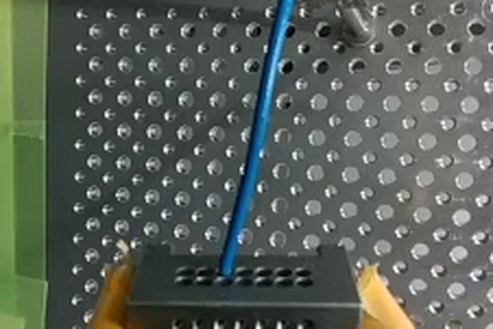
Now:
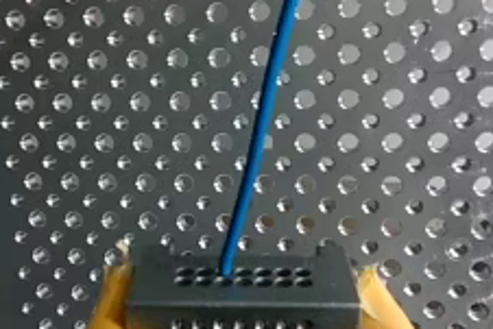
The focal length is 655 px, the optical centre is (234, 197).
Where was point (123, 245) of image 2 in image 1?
out of view
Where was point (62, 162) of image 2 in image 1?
hidden
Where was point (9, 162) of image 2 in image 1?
[74, 300]
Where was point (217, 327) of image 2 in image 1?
moved
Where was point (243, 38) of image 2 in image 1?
[264, 224]
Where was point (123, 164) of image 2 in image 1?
hidden
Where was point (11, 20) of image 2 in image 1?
[90, 193]
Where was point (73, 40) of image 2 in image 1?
[134, 212]
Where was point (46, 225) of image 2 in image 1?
out of view
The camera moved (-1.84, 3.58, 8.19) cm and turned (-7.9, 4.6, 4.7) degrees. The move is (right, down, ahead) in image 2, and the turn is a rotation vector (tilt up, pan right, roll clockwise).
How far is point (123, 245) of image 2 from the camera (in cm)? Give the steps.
Same point in image 1: out of view, so can't triangulate
Estimated depth: about 33.6 cm
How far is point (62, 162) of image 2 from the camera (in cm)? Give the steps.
Same point in image 1: hidden, so can't triangulate
Estimated depth: about 33.2 cm
